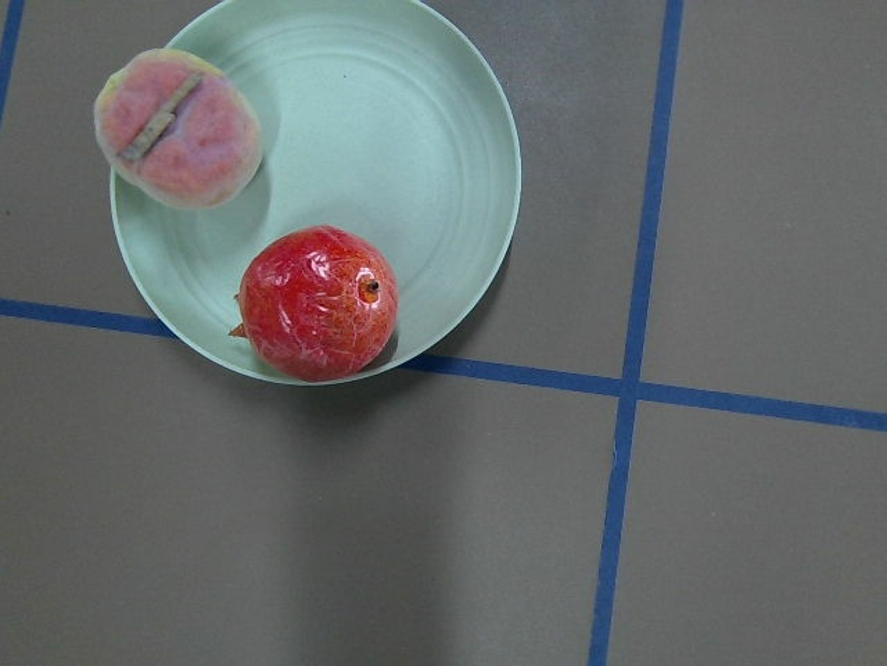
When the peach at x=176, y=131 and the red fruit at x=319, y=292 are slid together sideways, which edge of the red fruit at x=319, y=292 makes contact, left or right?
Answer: left
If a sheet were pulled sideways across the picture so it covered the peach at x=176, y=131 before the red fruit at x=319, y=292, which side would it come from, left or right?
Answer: left
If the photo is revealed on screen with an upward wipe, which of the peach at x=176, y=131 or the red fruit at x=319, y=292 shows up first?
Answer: the red fruit
